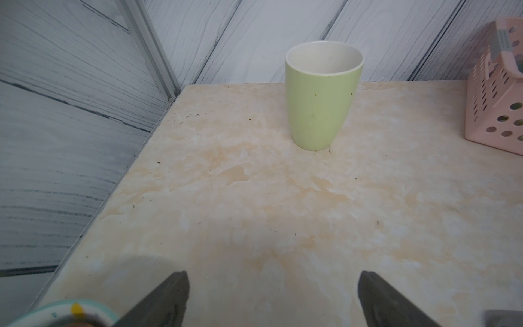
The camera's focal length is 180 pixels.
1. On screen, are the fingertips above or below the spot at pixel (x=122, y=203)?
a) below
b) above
a
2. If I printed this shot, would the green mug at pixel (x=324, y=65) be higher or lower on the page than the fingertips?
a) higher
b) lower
a
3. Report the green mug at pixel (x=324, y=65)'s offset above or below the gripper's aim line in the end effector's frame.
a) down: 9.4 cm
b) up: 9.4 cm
b
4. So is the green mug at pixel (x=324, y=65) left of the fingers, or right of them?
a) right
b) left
a
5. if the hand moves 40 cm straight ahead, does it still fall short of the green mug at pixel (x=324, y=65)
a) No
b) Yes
a
